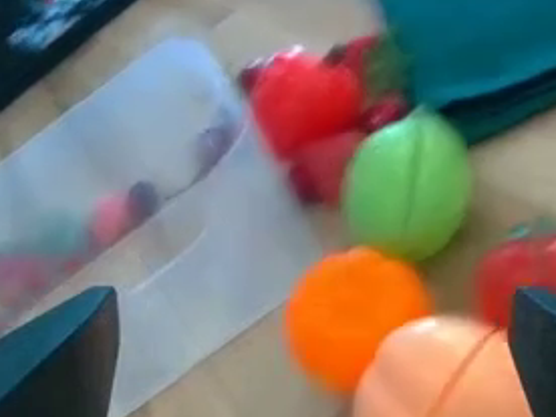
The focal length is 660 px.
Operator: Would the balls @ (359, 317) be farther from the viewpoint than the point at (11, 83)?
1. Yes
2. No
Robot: 2.
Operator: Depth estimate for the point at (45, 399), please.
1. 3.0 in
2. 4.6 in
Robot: 1.
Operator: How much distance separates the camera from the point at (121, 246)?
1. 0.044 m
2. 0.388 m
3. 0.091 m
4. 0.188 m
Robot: 2.
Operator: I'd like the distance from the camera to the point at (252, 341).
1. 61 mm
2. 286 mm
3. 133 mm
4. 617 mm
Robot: 2.
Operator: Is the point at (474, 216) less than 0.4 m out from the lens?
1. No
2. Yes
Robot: 2.
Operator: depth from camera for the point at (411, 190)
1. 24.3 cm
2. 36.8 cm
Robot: 1.
